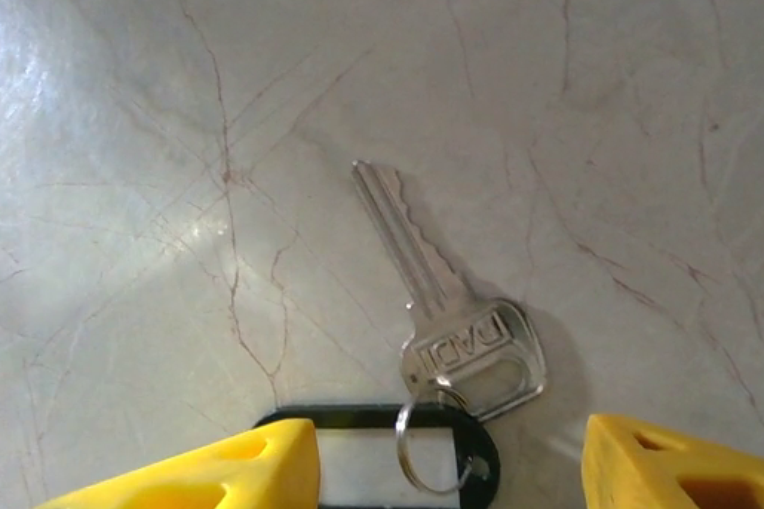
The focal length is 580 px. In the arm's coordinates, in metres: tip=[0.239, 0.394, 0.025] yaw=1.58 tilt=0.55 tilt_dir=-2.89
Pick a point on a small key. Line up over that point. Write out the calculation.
Small key: pixel (473, 345)
Going straight down, the gripper lands at: (456, 436)
Gap right in the image: about 0.003 m
Gap up in the image: about 0.016 m
Image right, in the arm's axes = (cos(yaw), sin(yaw)) = (cos(1.58), sin(1.58)) = (-0.009, 1.000)
Image up, in the arm's axes = (-sin(yaw), cos(yaw)) = (-1.000, -0.009)
Move = gap right * image right + gap up * image up = 0.003 * (-0.009, 1.000) + 0.016 * (-1.000, -0.009) = (-0.016, 0.003) m
Target = tip + move = (0.239, 0.394) + (-0.016, 0.003) = (0.223, 0.397) m
Length of the move = sqrt((-0.016)^2 + 0.003^2) = 0.016 m
Already lined up (within 0.02 m)? 0.016 < 0.02, so yes
